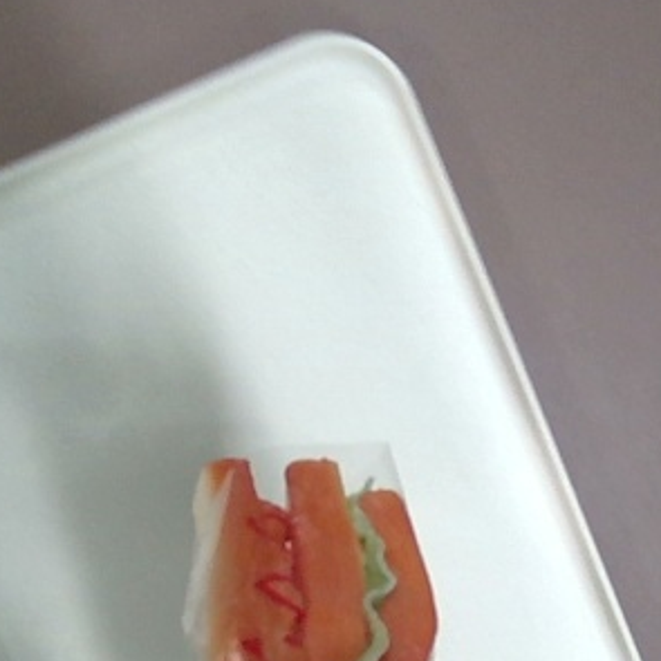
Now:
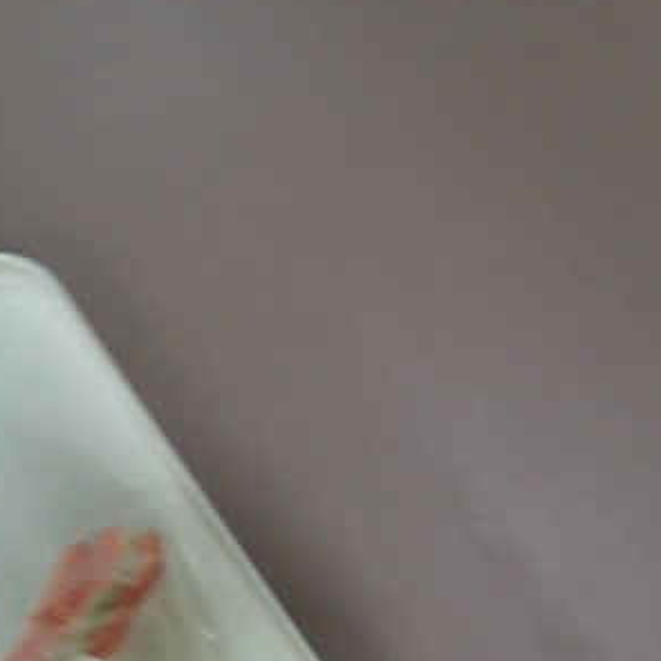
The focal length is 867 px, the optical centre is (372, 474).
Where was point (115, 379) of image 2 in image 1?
[436, 201]
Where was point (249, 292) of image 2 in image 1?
[587, 141]
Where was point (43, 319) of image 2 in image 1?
[375, 121]
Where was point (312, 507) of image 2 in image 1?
[600, 372]
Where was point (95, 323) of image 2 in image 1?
[426, 138]
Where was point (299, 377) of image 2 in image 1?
[616, 240]
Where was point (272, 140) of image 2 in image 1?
out of view
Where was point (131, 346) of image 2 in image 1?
[458, 170]
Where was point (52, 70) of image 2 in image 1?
out of view
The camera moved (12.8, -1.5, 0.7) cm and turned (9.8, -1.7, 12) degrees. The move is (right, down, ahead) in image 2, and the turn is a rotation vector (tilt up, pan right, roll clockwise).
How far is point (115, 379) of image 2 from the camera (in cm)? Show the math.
Match in image 1: (436, 201)
Lens distortion: small
Without the rotation = (436, 201) rotated by (-9.8, 1.7, -12) degrees = (418, 346)
Disparity in x = 418 - 115 = 303 px
Pixels from centre = 418 - 372 = 46 px
Depth = (focal length · move right - pixels from centre · move ahead) / disparity = (867 · 12.8 - 46 · 0.7) / 303 = (11097.6 - 32.2) / 303 = 11065.4 / 303 = 36.5 cm
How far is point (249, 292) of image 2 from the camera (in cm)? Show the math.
Match in image 1: (587, 141)
Lens distortion: small
Without the rotation = (587, 141) rotated by (-9.8, 1.7, -12) degrees = (547, 262)
Disparity in x = 547 - 249 = 298 px
Pixels from centre = 547 - 372 = 175 px
Depth = (focal length · move right - pixels from centre · move ahead) / disparity = (867 · 12.8 - 175 · 0.7) / 298 = (11097.6 - 122.5) / 298 = 10975.1 / 298 = 36.8 cm
